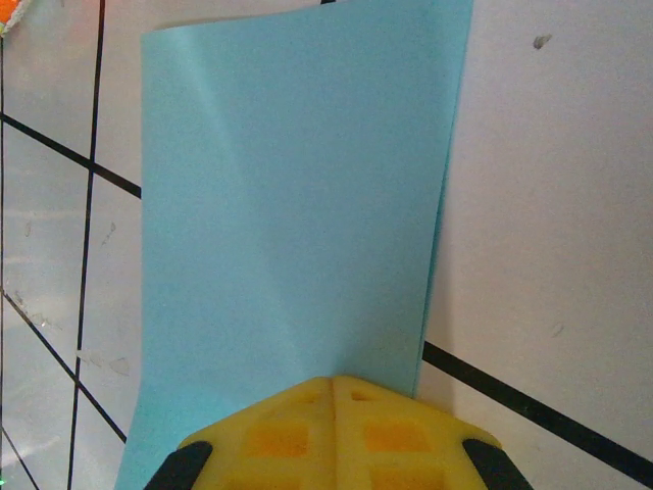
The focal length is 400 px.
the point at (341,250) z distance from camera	7.9 cm
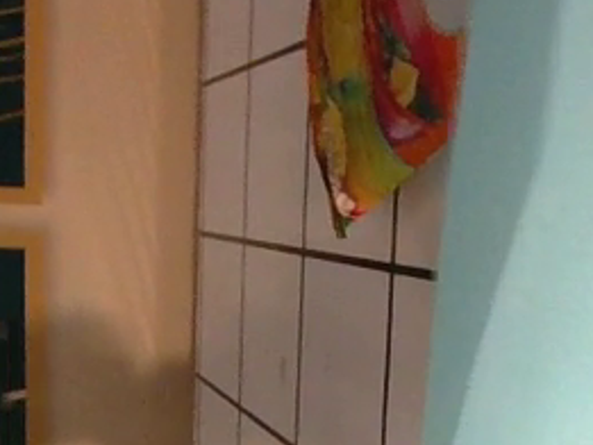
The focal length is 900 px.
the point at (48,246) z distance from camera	67.5 cm
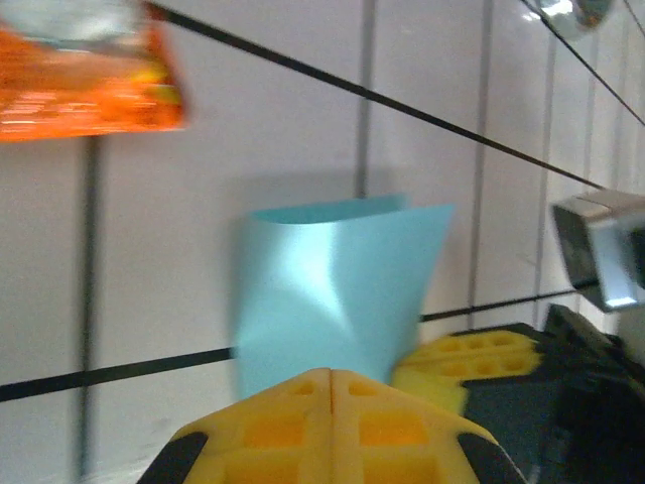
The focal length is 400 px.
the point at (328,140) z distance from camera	15.3 cm
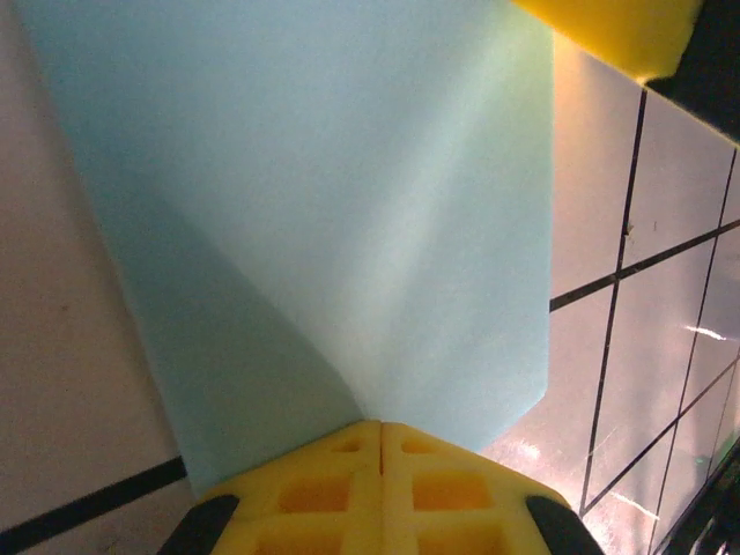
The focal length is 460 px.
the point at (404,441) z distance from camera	8.2 cm
